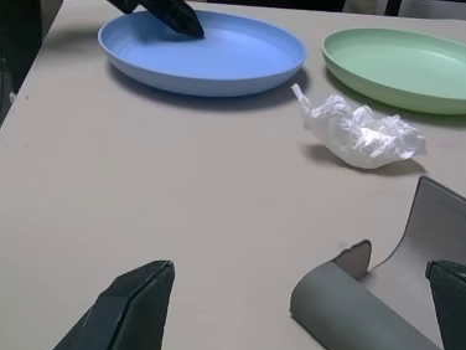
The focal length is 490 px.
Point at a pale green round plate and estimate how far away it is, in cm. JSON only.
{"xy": [409, 70], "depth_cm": 51.0}
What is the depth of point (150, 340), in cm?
10.9
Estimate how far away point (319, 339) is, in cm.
21.9
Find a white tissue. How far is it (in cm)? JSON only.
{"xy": [368, 140], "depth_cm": 33.7}
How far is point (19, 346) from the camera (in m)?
0.198
